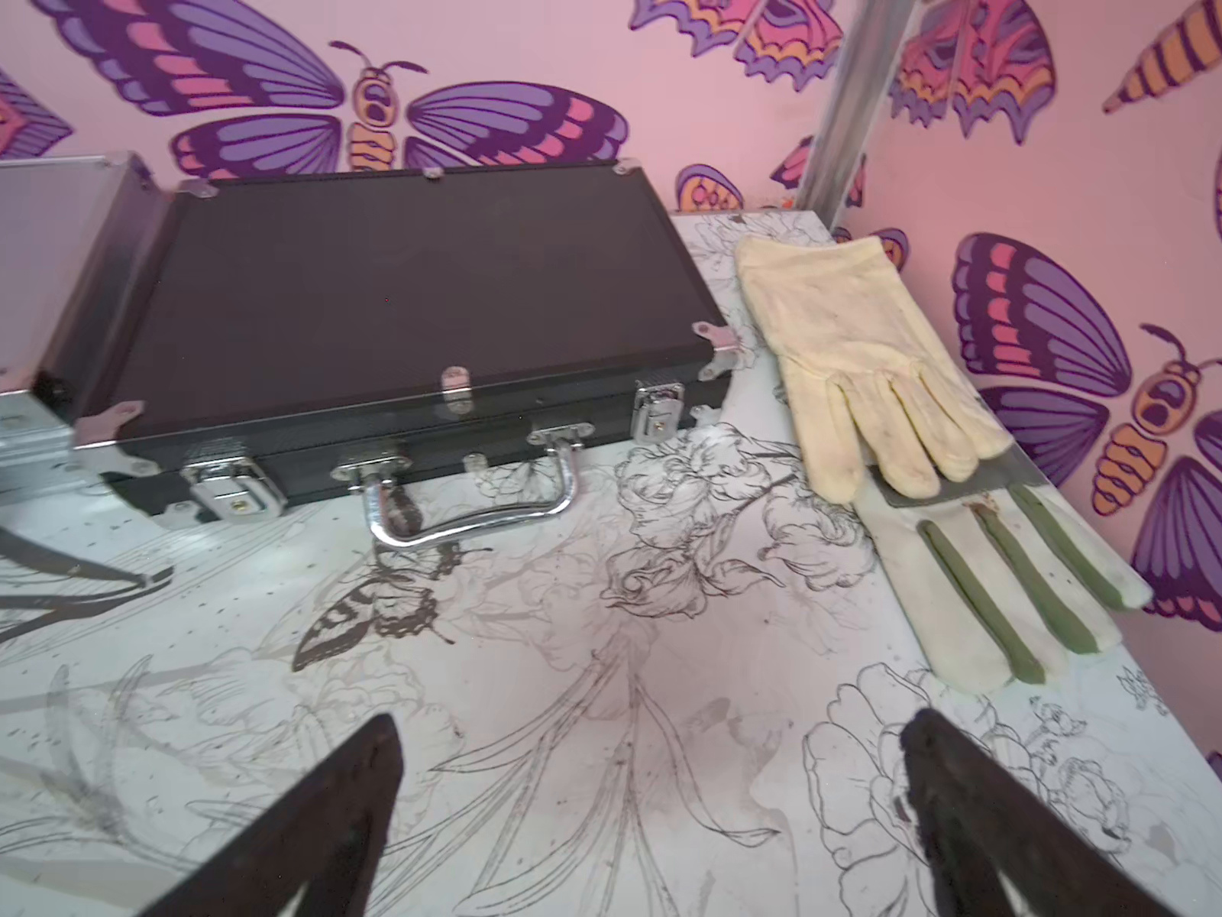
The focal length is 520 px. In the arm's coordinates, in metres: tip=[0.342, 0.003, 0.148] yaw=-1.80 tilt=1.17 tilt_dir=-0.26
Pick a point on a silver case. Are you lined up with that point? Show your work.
Silver case: pixel (47, 231)
Where the gripper would land if lowered straight down: (627, 837)
Error right in the image ~ -0.332 m
Error up in the image ~ 0.244 m
Image right, in the arm's axes = (cos(yaw), sin(yaw)) = (cos(-1.80), sin(-1.80)) = (-0.227, -0.974)
Image up, in the arm's axes = (-sin(yaw), cos(yaw)) = (0.974, -0.227)
Move = error right * image right + error up * image up = -0.332 * (-0.227, -0.974) + 0.244 * (0.974, -0.227) = (0.313, 0.268) m
Target = tip + move = (0.342, 0.003) + (0.313, 0.268) = (0.655, 0.271) m
Length of the move = sqrt(0.313**2 + 0.268**2) = 0.412 m
Lined up (within 0.02 m)? 0.412 >= 0.02, so no
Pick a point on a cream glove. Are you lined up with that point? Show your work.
Cream glove: pixel (872, 374)
Where the gripper would land if lowered straight down: (627, 837)
Error right in the image ~ 0.151 m
Error up in the image ~ 0.232 m
Image right, in the arm's axes = (cos(yaw), sin(yaw)) = (cos(-1.80), sin(-1.80)) = (-0.227, -0.974)
Image up, in the arm's axes = (-sin(yaw), cos(yaw)) = (0.974, -0.227)
Move = error right * image right + error up * image up = 0.151 * (-0.227, -0.974) + 0.232 * (0.974, -0.227) = (0.192, -0.200) m
Target = tip + move = (0.342, 0.003) + (0.192, -0.200) = (0.534, -0.197) m
Length of the move = sqrt(0.192**2 + (-0.200)**2) = 0.277 m
Lined up (within 0.02 m)? 0.277 >= 0.02, so no
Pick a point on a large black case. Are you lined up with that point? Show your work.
Large black case: pixel (317, 303)
Where the gripper would land if lowered straight down: (627, 837)
Error right in the image ~ -0.173 m
Error up in the image ~ 0.206 m
Image right, in the arm's axes = (cos(yaw), sin(yaw)) = (cos(-1.80), sin(-1.80)) = (-0.227, -0.974)
Image up, in the arm's axes = (-sin(yaw), cos(yaw)) = (0.974, -0.227)
Move = error right * image right + error up * image up = -0.173 * (-0.227, -0.974) + 0.206 * (0.974, -0.227) = (0.240, 0.122) m
Target = tip + move = (0.342, 0.003) + (0.240, 0.122) = (0.582, 0.125) m
Length of the move = sqrt(0.240**2 + 0.122**2) = 0.269 m
Lined up (within 0.02 m)? 0.269 >= 0.02, so no
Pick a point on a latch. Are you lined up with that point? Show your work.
Latch: pixel (235, 488)
Where the gripper would land if lowered straight down: (627, 837)
Error right in the image ~ -0.185 m
Error up in the image ~ 0.115 m
Image right, in the arm's axes = (cos(yaw), sin(yaw)) = (cos(-1.80), sin(-1.80)) = (-0.227, -0.974)
Image up, in the arm's axes = (-sin(yaw), cos(yaw)) = (0.974, -0.227)
Move = error right * image right + error up * image up = -0.185 * (-0.227, -0.974) + 0.115 * (0.974, -0.227) = (0.154, 0.154) m
Target = tip + move = (0.342, 0.003) + (0.154, 0.154) = (0.496, 0.157) m
Length of the move = sqrt(0.154**2 + 0.154**2) = 0.218 m
Lined up (within 0.02 m)? 0.218 >= 0.02, so no
